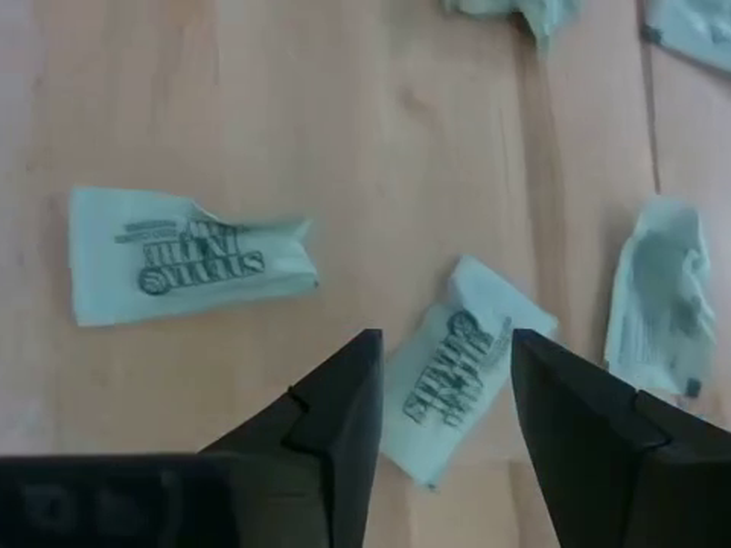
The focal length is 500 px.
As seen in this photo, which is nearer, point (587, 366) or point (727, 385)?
point (587, 366)

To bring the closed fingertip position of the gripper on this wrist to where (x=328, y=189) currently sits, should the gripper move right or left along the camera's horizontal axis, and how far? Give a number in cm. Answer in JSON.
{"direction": "left", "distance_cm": 3.1}

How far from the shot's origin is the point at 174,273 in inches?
5.14

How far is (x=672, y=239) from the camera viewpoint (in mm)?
141

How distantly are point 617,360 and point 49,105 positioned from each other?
0.17 meters

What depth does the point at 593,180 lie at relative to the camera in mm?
148

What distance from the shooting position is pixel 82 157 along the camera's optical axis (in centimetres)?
13.7

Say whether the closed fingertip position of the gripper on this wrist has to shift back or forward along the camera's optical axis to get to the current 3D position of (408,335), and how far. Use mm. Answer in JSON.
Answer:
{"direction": "forward", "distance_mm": 33}

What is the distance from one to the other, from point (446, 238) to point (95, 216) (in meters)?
0.09

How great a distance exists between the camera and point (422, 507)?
13.8cm

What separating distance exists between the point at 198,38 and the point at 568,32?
111 millimetres

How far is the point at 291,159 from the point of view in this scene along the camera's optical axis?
0.14 metres

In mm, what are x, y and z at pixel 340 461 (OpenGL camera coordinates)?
(-3, -25, -67)

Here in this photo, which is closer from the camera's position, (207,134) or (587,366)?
(587,366)

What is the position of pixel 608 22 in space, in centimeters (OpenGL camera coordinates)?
(7.8, 8.1, -15.1)

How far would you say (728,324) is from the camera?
14.8 centimetres

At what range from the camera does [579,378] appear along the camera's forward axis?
0.08 m

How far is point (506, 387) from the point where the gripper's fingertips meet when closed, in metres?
0.04

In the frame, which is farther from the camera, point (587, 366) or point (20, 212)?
point (20, 212)

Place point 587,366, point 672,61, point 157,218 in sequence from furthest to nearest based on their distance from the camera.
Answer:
point 672,61 > point 157,218 > point 587,366

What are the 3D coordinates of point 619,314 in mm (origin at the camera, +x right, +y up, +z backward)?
(76, -12, -142)

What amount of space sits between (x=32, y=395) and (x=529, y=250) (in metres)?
0.14

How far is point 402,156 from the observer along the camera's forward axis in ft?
0.47

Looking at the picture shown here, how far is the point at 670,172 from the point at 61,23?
7.15 inches

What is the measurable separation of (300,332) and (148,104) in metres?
0.07

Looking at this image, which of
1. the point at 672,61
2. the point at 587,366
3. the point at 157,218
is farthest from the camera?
the point at 672,61

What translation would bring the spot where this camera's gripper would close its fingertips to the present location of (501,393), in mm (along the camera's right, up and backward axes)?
(19, -17, -34)
